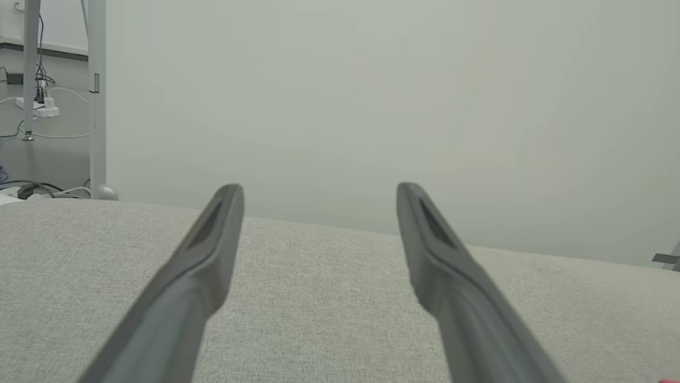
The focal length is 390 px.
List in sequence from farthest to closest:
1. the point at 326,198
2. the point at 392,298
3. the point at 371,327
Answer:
the point at 326,198 > the point at 392,298 > the point at 371,327

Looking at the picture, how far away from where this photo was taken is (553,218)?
32.06 inches

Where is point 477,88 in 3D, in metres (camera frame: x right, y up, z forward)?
(0.238, 0.179, 0.684)

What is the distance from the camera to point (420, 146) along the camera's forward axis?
0.723 m

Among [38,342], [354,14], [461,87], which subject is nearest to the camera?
[38,342]

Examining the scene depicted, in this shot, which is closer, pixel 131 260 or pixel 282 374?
pixel 282 374

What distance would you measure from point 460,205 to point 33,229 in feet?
2.261

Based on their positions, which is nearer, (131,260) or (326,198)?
(131,260)

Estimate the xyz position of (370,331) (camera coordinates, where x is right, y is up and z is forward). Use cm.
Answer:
(2.6, -12.1, 34.6)

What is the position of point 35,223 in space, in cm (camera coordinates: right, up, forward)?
(-33.4, -3.6, 39.4)

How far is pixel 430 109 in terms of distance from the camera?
69.3cm

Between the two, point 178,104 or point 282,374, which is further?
point 178,104

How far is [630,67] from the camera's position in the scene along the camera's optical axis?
688 mm

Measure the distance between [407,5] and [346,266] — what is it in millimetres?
433

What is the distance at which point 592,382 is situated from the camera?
35.2 centimetres

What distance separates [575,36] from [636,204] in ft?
1.253

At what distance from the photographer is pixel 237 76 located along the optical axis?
639mm

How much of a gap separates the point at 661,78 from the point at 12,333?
965 mm

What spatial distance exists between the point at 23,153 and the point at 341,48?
132.6cm

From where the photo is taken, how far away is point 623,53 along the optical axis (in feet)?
2.219

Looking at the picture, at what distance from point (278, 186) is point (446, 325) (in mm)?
675

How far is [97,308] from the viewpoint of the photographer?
302 mm

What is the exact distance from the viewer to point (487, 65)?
0.666m
